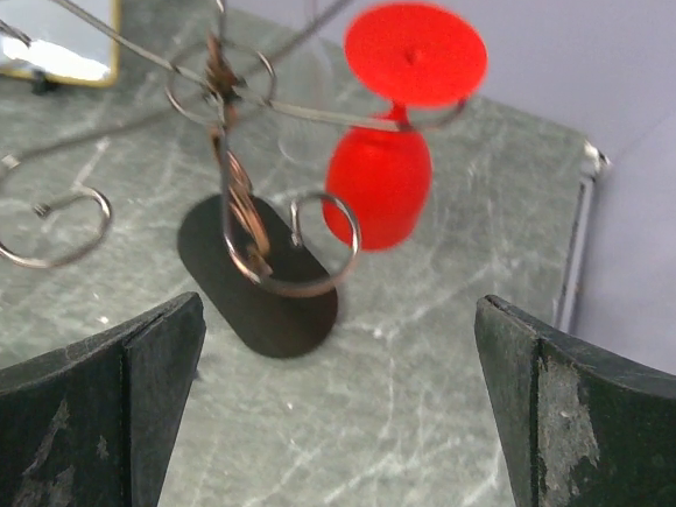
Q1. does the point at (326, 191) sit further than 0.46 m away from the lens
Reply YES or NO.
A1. NO

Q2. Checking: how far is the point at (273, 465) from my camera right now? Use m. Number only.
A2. 0.464

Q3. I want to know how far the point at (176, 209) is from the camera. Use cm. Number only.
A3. 56.0

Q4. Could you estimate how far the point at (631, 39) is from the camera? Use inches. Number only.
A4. 19.4

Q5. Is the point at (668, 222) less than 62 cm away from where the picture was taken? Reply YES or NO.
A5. YES

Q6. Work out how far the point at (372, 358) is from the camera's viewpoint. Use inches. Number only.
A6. 20.1

